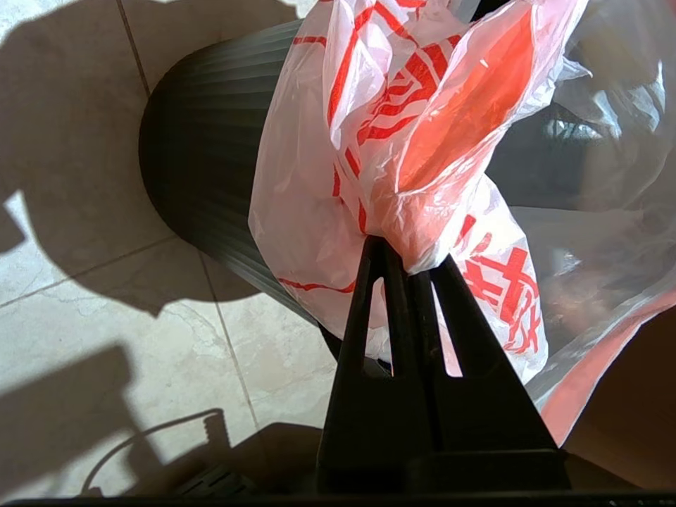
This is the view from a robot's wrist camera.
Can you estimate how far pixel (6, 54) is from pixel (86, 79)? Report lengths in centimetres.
5 centimetres

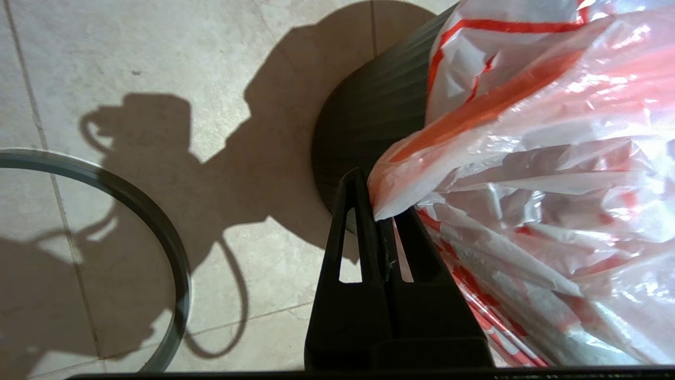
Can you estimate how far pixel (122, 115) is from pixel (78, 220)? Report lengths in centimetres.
10 centimetres

